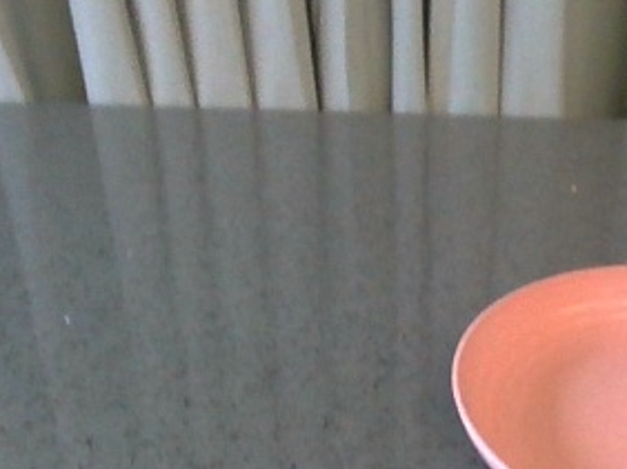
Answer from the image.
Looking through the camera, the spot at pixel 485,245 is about 50.6 cm away.
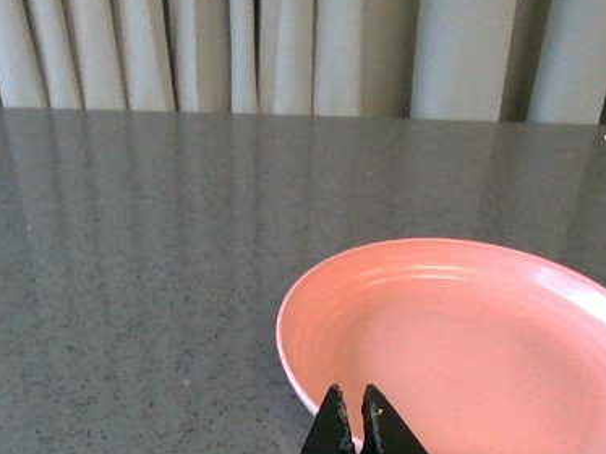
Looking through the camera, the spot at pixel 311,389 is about 29.3 cm away.
